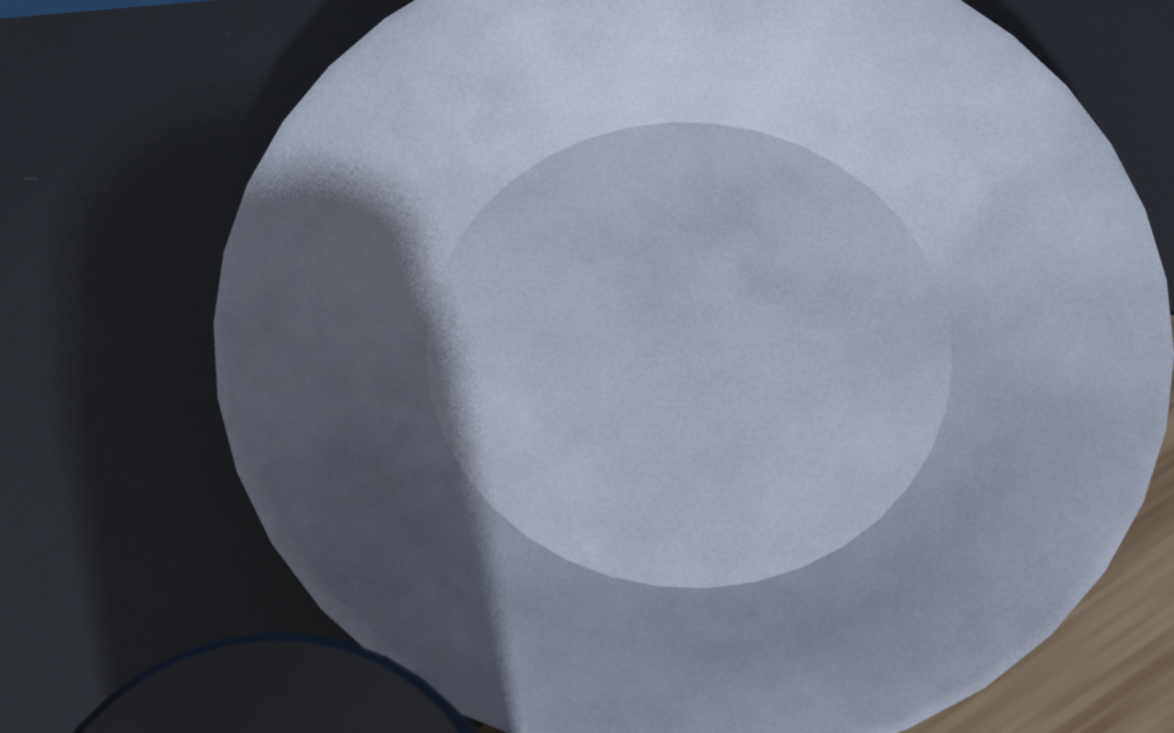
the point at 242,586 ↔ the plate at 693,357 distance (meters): 0.111
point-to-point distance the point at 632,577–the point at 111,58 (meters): 0.188
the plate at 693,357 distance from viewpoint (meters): 0.451
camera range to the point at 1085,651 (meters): 0.423
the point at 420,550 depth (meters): 0.423
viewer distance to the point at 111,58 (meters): 0.497
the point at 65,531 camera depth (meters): 0.440
